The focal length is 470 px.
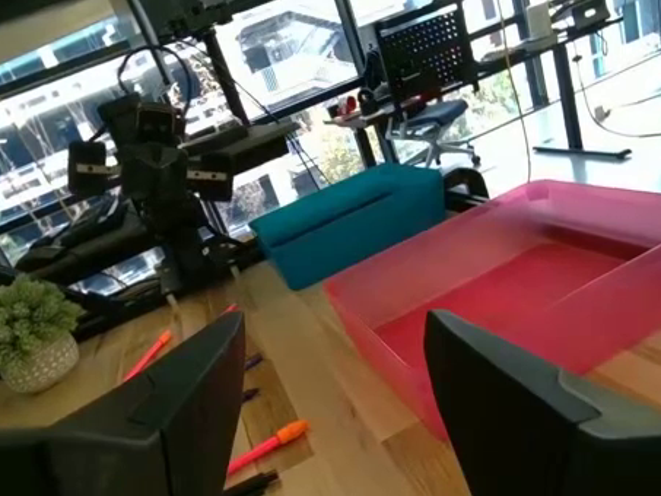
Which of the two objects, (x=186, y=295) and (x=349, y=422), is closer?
(x=349, y=422)

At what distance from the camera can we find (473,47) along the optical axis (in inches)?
95.58

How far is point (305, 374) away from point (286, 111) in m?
3.15

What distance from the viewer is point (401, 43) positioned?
2.23 meters

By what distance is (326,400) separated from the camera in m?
0.39

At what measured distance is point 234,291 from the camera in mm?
681

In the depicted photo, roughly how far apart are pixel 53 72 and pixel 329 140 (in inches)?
73.65

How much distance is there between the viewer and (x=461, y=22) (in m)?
2.26

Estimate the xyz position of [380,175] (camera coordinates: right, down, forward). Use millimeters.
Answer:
(79, -117, 783)

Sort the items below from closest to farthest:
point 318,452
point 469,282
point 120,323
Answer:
point 318,452 < point 469,282 < point 120,323

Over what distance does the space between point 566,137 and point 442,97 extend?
56.33 inches

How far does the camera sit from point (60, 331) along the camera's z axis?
581 millimetres

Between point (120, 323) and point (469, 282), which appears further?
point (120, 323)

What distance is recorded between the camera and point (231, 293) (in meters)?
0.67

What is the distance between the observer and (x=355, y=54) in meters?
3.39

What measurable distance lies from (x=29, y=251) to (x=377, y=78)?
198.4 centimetres

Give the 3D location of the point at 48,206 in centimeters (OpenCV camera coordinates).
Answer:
(-192.2, -28.3, 309.5)

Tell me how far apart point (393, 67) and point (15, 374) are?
210.0 centimetres

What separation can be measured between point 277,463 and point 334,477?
5.0cm

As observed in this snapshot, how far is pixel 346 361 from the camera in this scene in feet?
1.43

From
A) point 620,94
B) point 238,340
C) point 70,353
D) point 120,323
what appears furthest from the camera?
point 620,94

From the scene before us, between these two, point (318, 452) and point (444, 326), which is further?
point (318, 452)

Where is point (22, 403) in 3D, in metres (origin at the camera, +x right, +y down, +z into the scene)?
(-0.386, 0.195, 0.563)
